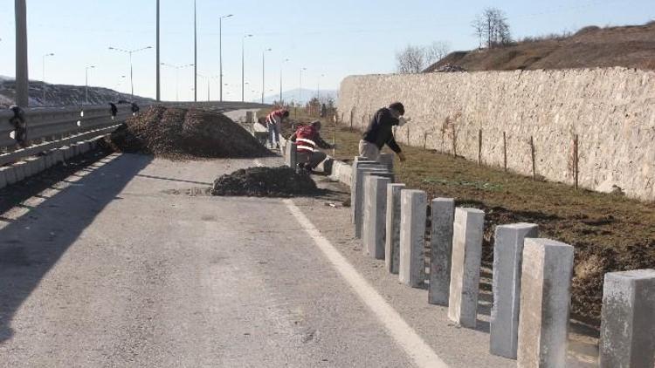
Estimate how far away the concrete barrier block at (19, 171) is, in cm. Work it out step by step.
Endpoints: (19, 161), (19, 181)
Real size ≈ 34.2 cm
Size in pixels = 181 − 161 = 20 px
Focal length ≈ 840 px
Depth = focal length × real size ÷ size in pixels = 840 × 34.2 ÷ 20 = 1436.4 cm
